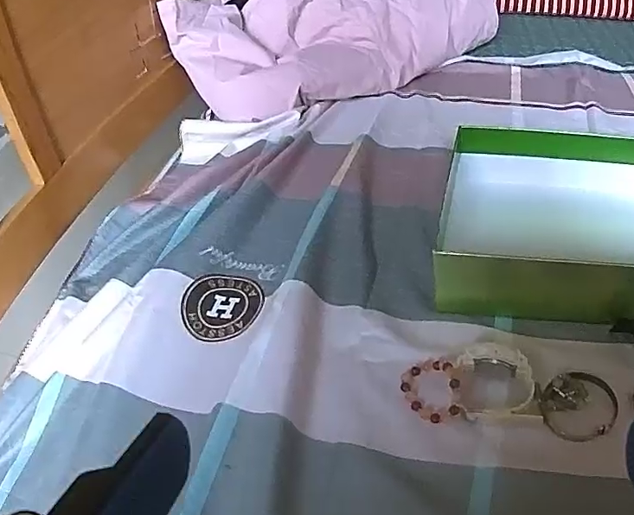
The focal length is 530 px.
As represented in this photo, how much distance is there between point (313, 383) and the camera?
429 mm

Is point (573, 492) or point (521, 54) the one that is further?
point (521, 54)

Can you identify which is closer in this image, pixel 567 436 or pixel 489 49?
pixel 567 436

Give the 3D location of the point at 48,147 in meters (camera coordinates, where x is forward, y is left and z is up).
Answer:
(0.584, 0.332, 0.132)

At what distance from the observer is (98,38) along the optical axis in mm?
643

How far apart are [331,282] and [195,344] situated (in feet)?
0.47

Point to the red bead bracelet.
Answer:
[432,391]

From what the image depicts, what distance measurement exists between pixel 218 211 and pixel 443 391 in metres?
0.34

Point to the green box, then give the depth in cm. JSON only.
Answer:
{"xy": [588, 291], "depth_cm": 39.4}

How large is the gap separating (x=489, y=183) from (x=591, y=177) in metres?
0.12

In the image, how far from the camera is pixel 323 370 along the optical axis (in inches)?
17.31

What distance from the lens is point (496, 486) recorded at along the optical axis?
333 millimetres

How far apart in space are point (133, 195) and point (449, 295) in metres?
0.47

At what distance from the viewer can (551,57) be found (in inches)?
31.60

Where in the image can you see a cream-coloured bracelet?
(497, 378)

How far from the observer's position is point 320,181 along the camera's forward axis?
0.64 m

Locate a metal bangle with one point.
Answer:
(576, 403)

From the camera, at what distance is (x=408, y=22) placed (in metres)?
0.79

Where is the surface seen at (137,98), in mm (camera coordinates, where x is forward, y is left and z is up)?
(738, 272, 234)

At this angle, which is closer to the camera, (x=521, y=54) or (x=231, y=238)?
(x=231, y=238)

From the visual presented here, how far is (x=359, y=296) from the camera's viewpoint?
0.49 metres
